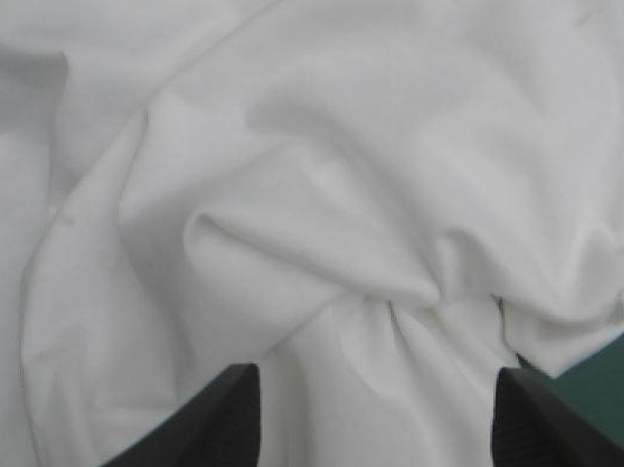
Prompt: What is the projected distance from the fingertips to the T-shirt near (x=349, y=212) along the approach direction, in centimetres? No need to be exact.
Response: 11 centimetres

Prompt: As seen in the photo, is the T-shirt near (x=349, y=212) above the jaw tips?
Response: yes

